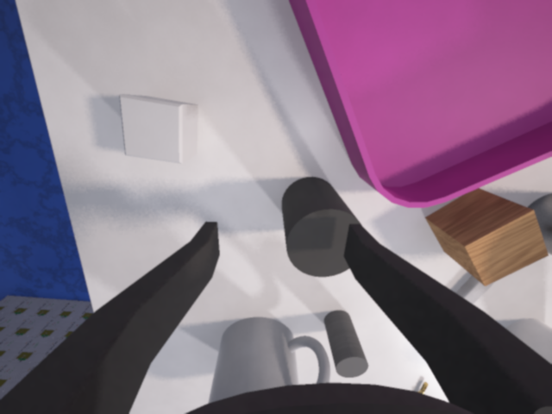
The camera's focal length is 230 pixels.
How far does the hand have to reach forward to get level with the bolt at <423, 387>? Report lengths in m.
Roughly 0.067m ahead of the tips.

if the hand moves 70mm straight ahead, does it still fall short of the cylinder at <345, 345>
Nope

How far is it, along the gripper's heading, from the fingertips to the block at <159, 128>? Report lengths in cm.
Roughly 3.8cm ahead of the tips.

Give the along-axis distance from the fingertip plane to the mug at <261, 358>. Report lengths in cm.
About 2.9cm.

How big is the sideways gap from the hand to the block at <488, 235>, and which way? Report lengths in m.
Roughly 0.140m to the right.

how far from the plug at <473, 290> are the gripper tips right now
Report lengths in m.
Looks like 0.220m.

